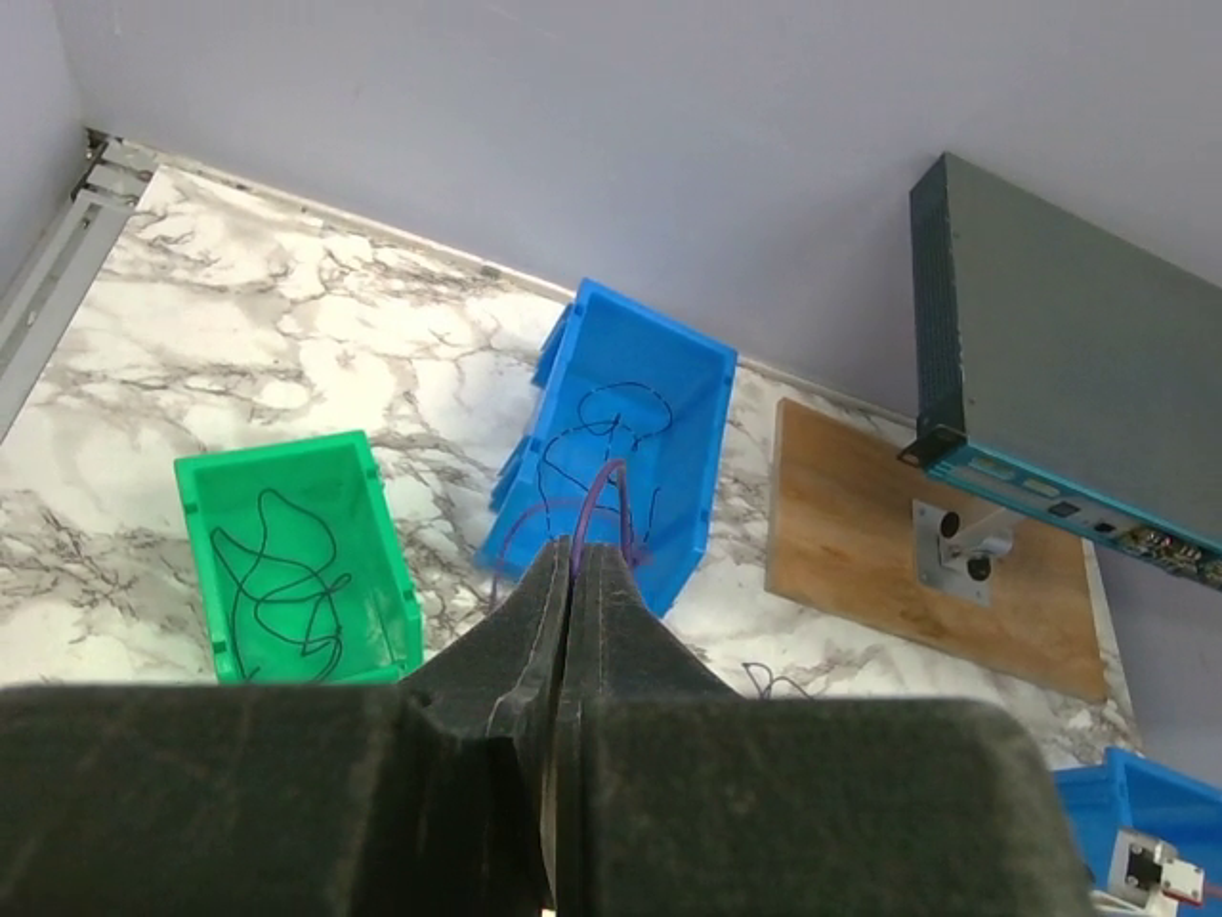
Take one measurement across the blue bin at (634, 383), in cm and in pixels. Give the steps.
Physical size ≈ 15.4 cm
Opposite edges: (531, 423), (715, 486)
Apparent size = √((715 − 531)² + (486 − 423)²) = 194 px
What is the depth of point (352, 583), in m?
0.551
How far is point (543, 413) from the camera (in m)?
0.554
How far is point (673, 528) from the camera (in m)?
0.608
